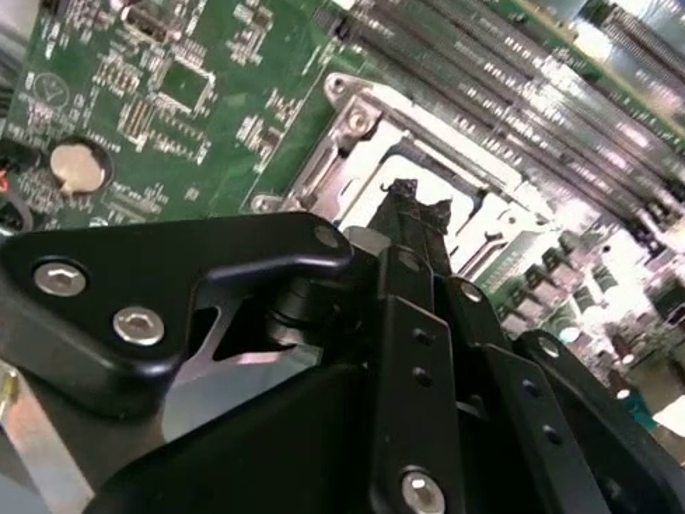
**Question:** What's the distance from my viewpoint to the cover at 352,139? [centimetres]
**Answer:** Approx. 19.9 cm.

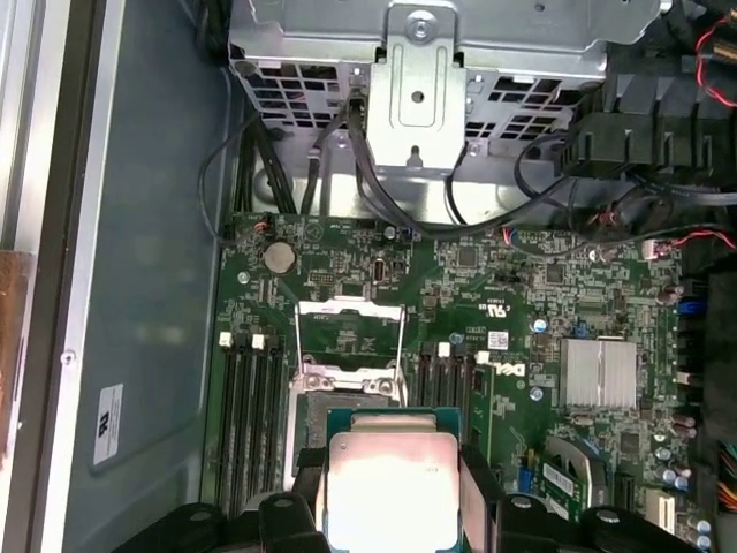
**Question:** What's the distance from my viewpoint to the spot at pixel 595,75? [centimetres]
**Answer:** Approx. 22.9 cm.

